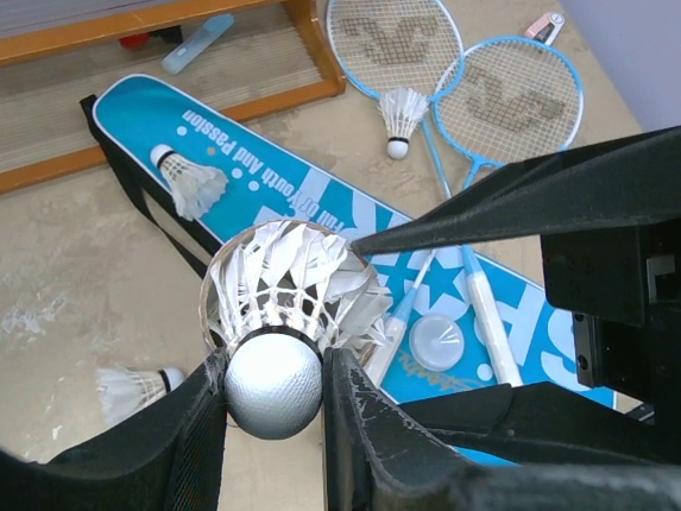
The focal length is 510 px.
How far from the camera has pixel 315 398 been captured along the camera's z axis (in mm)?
130

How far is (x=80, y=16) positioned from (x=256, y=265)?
0.583m

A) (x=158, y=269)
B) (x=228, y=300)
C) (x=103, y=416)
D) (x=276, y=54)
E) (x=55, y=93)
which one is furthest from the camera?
(x=276, y=54)

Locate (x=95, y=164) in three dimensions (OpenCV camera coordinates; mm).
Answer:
(-283, -105, 577)

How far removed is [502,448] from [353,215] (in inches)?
18.61

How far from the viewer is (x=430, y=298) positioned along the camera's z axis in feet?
2.029

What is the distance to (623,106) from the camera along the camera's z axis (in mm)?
824

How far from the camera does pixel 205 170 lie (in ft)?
1.765

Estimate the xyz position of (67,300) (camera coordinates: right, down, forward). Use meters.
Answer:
(-0.294, 0.048, 0.531)

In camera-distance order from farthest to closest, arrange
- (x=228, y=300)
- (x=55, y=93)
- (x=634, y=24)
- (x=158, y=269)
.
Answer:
(x=634, y=24) > (x=55, y=93) > (x=158, y=269) > (x=228, y=300)

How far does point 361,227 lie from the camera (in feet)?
2.048

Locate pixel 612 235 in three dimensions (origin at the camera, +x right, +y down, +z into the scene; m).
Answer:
(0.090, -0.006, 0.174)

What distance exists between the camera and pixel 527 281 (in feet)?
2.156

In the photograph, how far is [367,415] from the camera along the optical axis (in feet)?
0.321

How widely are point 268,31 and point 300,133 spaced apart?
0.542ft

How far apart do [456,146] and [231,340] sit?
2.004 ft

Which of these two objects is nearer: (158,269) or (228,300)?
(228,300)

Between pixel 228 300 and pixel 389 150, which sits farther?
pixel 389 150

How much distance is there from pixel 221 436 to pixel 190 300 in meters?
0.456

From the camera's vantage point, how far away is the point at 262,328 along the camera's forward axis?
0.140 m

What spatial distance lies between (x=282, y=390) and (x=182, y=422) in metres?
0.038

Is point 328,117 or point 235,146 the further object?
point 328,117

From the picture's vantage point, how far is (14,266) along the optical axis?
20.88 inches
